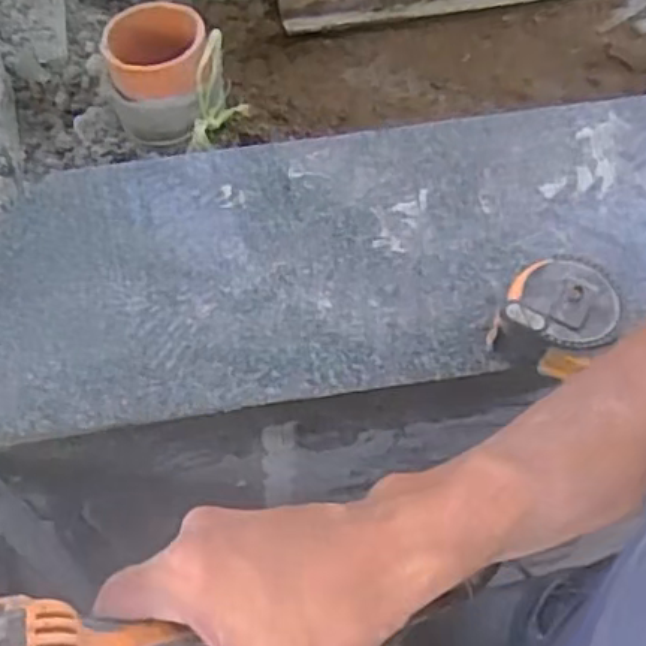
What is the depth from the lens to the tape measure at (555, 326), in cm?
51.2
